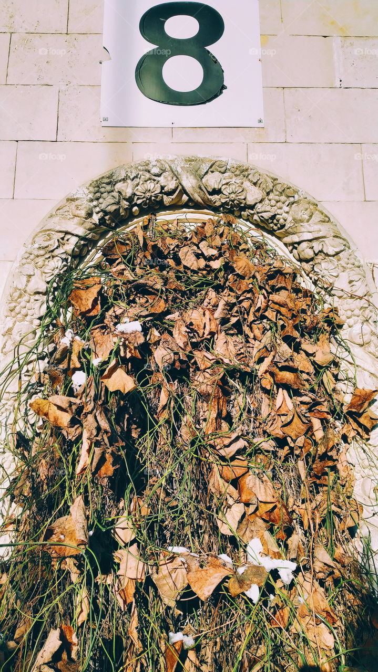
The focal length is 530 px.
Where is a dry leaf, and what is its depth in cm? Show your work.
Pixel: (69, 532)
Edges: (55, 554), (82, 495)
Apparent size = sqrt((82 - 55)^2 + (554 - 495)^2) = 65 px
Real size: about 14.8 cm
Distance from the camera = focal length * real size / apparent size = 530 * 14.8 / 65 = 120.7 cm
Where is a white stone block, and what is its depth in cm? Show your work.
Pixel: (63, 167)
Edges: (16, 177), (130, 149)
Apparent size = sqrt((130 - 16)^2 + (177 - 149)^2) = 117 px
Real size: about 39.3 cm
Distance from the camera = focal length * real size / apparent size = 530 * 39.3 / 117 = 178.0 cm
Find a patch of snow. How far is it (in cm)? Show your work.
Pixel: (270, 562)
Edges: (247, 546), (293, 576)
Apparent size = sqrt((293 - 247)^2 + (576 - 546)^2) = 55 px
Real size: about 13.4 cm
Distance from the camera = focal length * real size / apparent size = 530 * 13.4 / 55 = 129.1 cm
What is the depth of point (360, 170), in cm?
180.9
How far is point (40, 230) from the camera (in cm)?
167.7
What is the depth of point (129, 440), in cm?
137.2
